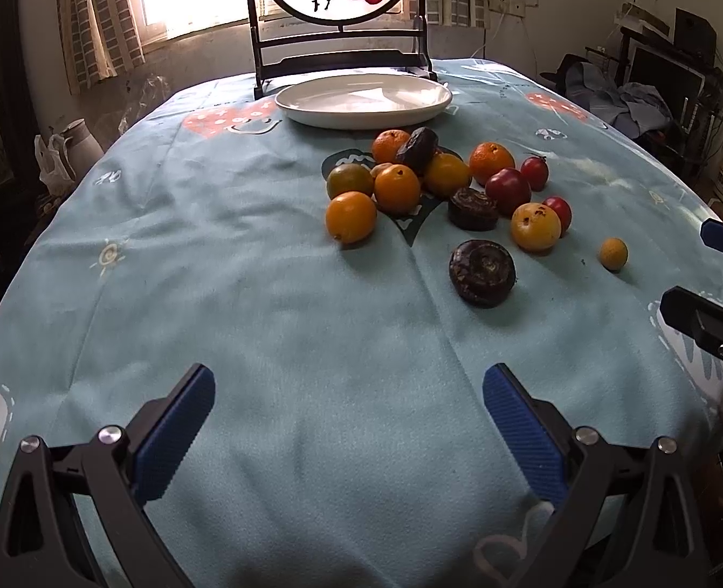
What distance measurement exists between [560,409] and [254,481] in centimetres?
15.0

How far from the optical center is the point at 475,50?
1023 millimetres

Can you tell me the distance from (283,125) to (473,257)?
335 mm

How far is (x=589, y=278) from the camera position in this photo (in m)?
0.203

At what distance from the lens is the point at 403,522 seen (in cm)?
11.0

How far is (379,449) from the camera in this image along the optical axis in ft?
0.449

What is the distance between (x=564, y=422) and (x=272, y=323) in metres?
0.158

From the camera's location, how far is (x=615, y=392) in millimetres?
137

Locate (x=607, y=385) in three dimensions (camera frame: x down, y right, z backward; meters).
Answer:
(0.053, 0.137, -0.142)

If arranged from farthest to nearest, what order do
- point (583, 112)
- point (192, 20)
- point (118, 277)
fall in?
1. point (192, 20)
2. point (583, 112)
3. point (118, 277)

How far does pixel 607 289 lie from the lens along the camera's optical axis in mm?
195

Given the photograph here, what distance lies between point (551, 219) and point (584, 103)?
1.152 meters

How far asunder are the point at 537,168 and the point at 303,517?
1.079ft

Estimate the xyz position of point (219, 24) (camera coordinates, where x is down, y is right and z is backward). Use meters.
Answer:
(-0.965, -0.506, -0.815)

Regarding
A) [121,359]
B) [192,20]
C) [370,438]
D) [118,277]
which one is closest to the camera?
[370,438]

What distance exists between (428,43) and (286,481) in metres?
1.434

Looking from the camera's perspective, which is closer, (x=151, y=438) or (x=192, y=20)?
(x=151, y=438)

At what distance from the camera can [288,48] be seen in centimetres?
96.1

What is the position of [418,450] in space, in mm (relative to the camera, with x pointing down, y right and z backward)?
(70, 25, -134)

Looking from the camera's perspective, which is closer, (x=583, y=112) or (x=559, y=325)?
(x=559, y=325)

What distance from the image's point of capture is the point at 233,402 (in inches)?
6.06

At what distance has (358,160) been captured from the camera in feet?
1.042

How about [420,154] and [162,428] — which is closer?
[162,428]
